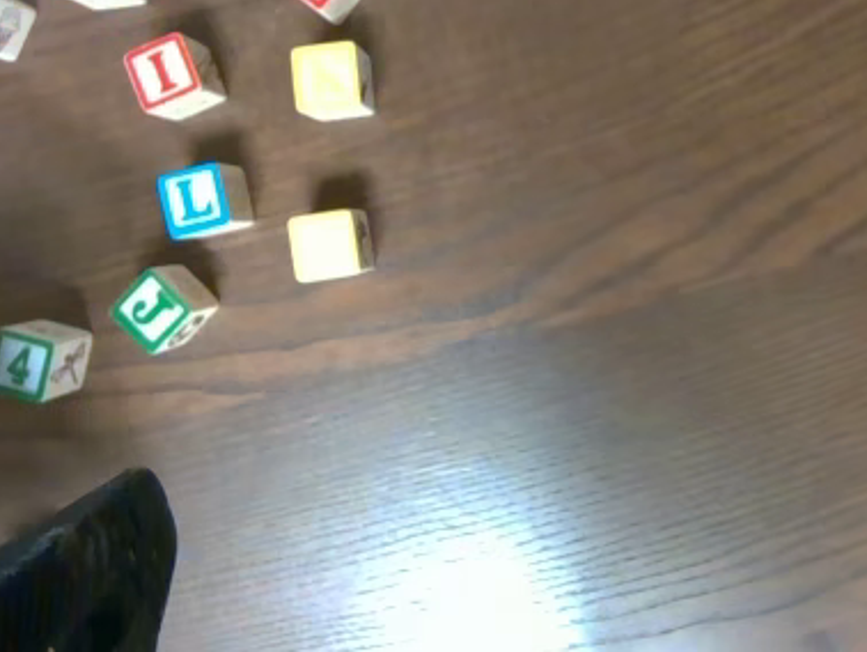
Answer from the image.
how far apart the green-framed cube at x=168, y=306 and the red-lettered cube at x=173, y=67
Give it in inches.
4 in
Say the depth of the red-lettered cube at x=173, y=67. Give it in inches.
14 in
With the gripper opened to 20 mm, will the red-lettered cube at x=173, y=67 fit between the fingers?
no
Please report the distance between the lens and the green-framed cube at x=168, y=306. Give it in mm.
351 mm
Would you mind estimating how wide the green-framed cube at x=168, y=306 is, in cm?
4 cm
